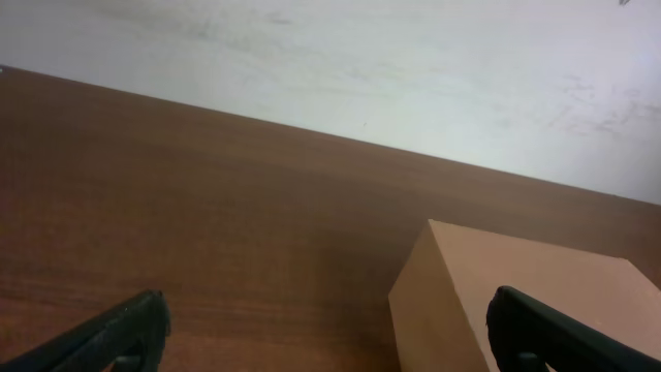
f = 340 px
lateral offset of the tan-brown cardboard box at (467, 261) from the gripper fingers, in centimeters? right by 9.9
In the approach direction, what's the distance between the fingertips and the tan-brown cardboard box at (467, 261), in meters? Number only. 0.123
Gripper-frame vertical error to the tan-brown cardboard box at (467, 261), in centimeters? down by 8.4
